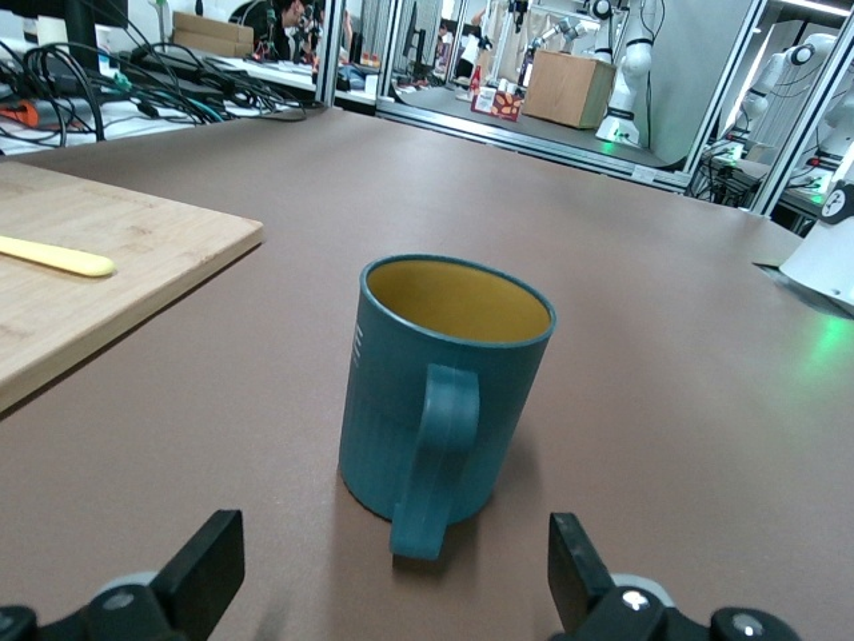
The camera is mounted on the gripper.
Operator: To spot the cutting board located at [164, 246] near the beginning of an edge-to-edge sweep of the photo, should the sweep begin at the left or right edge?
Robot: Left
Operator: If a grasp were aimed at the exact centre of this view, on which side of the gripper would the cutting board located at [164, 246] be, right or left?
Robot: Left
